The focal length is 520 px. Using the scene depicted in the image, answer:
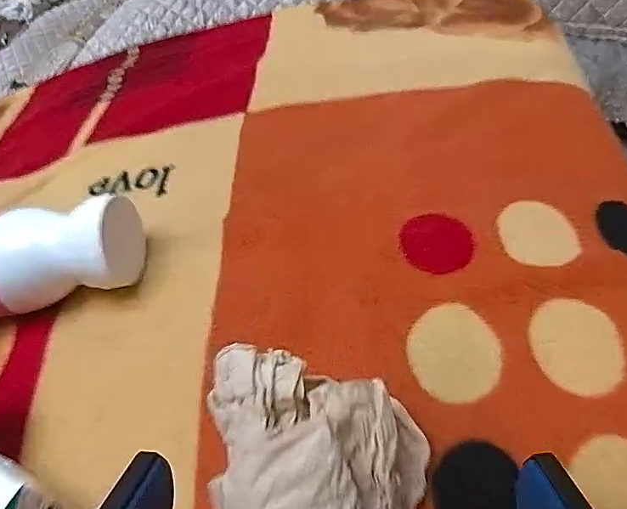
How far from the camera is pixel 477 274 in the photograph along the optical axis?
181mm

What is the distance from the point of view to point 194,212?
0.247 metres

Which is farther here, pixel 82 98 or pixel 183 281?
pixel 82 98

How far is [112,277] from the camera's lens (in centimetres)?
20.4

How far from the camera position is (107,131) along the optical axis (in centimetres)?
34.2

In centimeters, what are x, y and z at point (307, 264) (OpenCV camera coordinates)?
(-0.2, 0.4, 20.4)

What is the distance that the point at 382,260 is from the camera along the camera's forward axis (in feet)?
0.643

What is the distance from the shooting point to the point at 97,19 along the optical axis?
1219 mm

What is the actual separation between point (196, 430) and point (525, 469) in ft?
0.351

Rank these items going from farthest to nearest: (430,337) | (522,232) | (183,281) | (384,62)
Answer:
(384,62), (183,281), (522,232), (430,337)

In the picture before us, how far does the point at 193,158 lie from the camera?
281mm

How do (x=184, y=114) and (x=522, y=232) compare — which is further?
(x=184, y=114)

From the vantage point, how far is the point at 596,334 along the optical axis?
15.2cm

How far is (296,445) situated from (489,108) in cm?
20.7

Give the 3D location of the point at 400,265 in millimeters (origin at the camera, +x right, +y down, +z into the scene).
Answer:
(32, 4, 192)

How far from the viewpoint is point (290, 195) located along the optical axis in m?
0.236

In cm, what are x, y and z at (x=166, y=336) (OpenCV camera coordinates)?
(-5.7, 3.1, 19.7)

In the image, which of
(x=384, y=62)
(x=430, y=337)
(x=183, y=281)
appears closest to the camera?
(x=430, y=337)

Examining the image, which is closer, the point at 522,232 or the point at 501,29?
the point at 522,232

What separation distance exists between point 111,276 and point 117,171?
115mm

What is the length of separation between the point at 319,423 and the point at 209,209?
0.520 feet

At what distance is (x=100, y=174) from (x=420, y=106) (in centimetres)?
19.0

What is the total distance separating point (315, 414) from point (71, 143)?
321 mm
